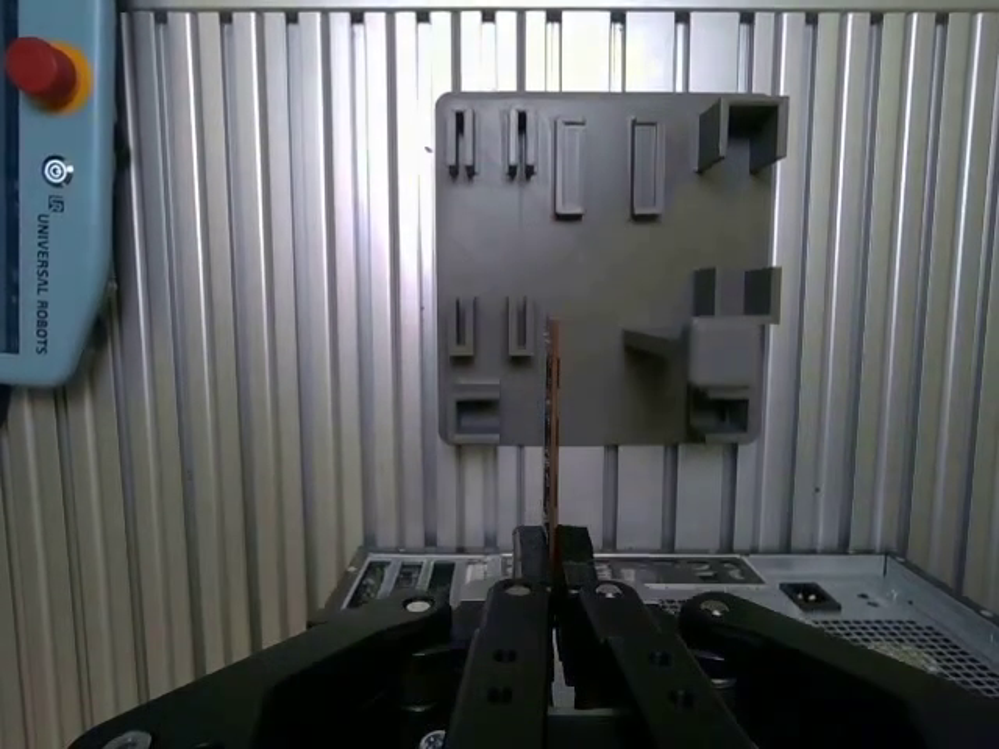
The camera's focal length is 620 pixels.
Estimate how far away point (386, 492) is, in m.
0.403
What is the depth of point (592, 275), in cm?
38.2
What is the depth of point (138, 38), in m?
0.372
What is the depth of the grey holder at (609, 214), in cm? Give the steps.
Actual size ≈ 21.5 cm
Edges: (611, 94), (611, 443)
Size in the image = 443 - 94 = 349 px
Depth = focal length × actual size / size in the image = 620 × 21.5 / 349 = 38.2 cm
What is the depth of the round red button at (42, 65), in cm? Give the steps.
Actual size ≈ 2.7 cm
Edges: (27, 92), (54, 47)
Size in the image = √((54 - 27)² + (92 - 47)²) = 52 px
Depth = focal length × actual size / size in the image = 620 × 2.7 / 52 = 32.2 cm
